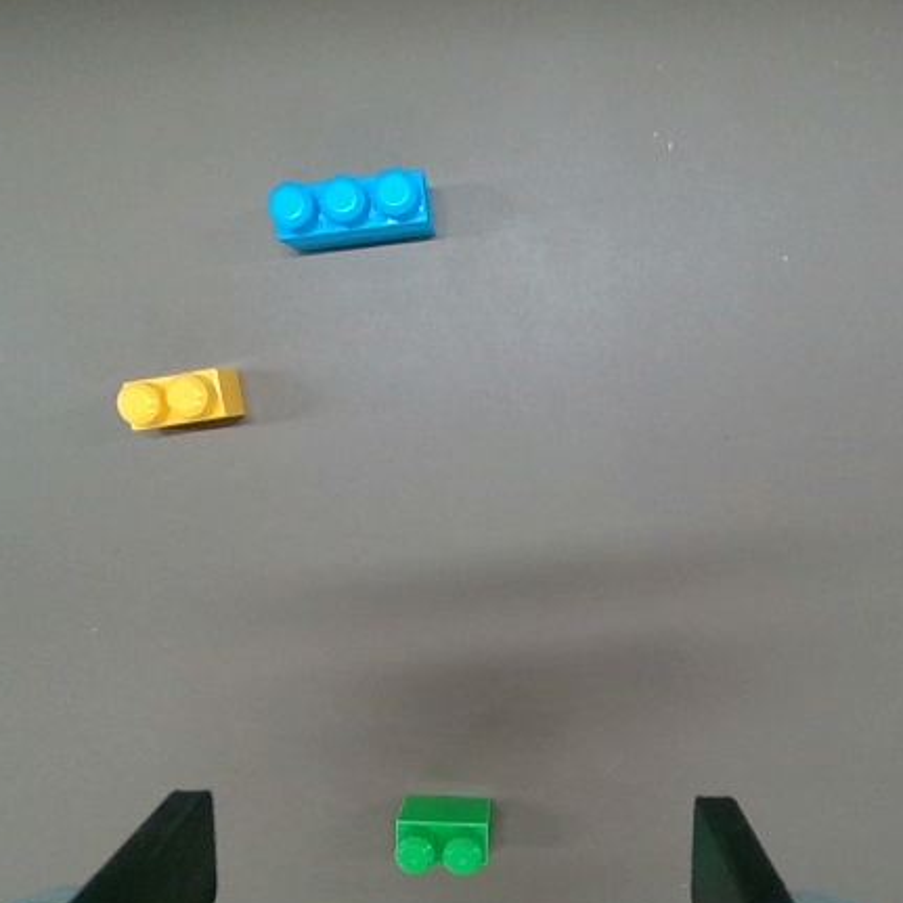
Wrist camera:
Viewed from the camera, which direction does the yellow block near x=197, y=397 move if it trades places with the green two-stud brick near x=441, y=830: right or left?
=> right
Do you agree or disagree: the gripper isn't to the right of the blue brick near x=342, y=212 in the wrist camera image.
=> disagree
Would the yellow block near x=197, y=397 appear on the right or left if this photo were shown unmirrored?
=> left
